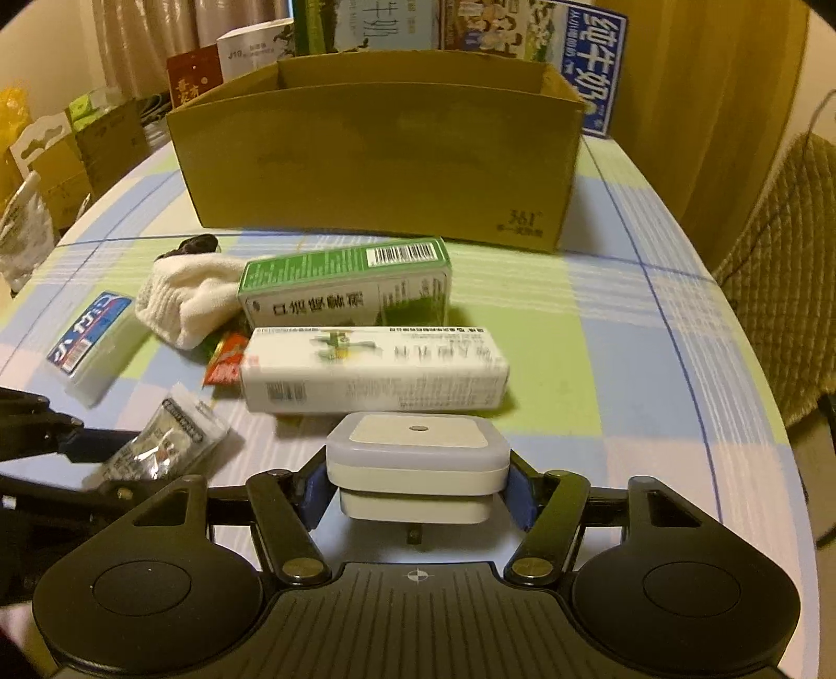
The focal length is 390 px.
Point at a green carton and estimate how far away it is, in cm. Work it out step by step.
Pixel: (345, 285)
Opposite edges: (239, 283), (451, 281)
Apparent size = √((451 - 239)² + (283 - 281)²) = 212 px
True size ≈ 11.5 cm
Distance from the camera = focal length · true size / apparent size = 390 · 11.5 / 212 = 21.2 cm
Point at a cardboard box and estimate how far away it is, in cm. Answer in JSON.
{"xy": [382, 157], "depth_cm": 25.5}
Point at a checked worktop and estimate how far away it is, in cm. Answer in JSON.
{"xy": [627, 376], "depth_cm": 22.1}
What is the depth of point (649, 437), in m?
0.194
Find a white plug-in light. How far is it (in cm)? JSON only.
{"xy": [418, 460], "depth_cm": 10.7}
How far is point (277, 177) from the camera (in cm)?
27.9
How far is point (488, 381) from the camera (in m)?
0.182
